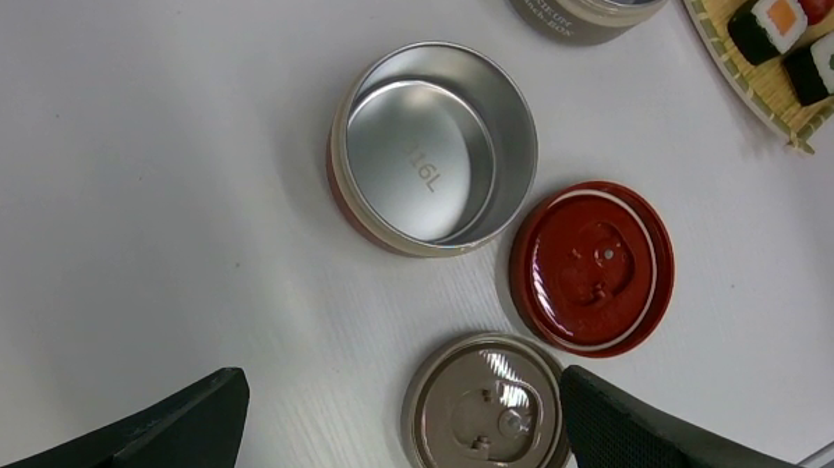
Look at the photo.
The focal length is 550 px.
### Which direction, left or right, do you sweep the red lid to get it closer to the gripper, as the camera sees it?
Left

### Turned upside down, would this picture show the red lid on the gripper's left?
Yes

